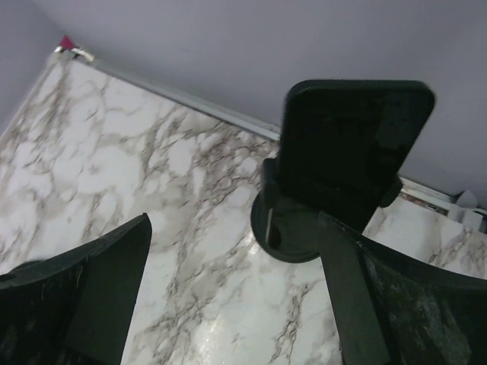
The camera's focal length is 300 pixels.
Prompt: Measure the gap from the fingertips to the dark phone. Answer in cm. No need to be exact.
Response: 7

